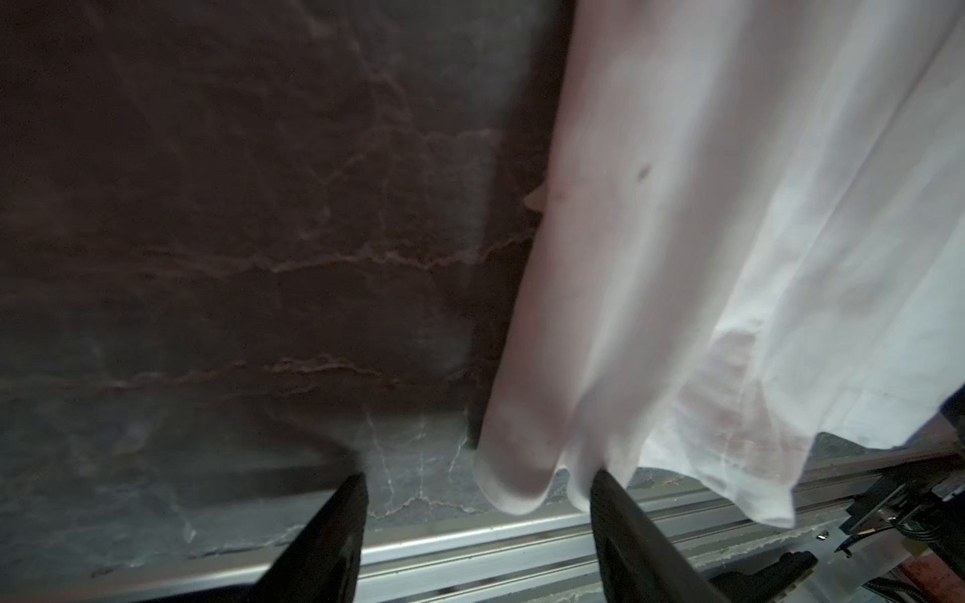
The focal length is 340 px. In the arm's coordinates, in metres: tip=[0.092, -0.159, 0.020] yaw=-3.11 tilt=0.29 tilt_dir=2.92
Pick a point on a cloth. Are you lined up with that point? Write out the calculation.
Cloth: pixel (739, 312)
Spot straight below the gripper: (469, 472)
Error right in the image ~ 0.080 m
Error up in the image ~ 0.039 m
Image right, in the arm's axes = (cos(yaw), sin(yaw)) = (cos(-3.11), sin(-3.11)) = (-1.000, -0.032)
Image up, in the arm's axes = (-sin(yaw), cos(yaw)) = (0.032, -1.000)
Move = error right * image right + error up * image up = 0.080 * (-1.000, -0.032) + 0.039 * (0.032, -1.000) = (-0.079, -0.042) m
Target = tip + move = (0.092, -0.159) + (-0.079, -0.042) = (0.013, -0.201) m
Length of the move = sqrt((-0.079)**2 + (-0.042)**2) = 0.089 m
Lined up (within 0.02 m)? 0.089 >= 0.02, so no
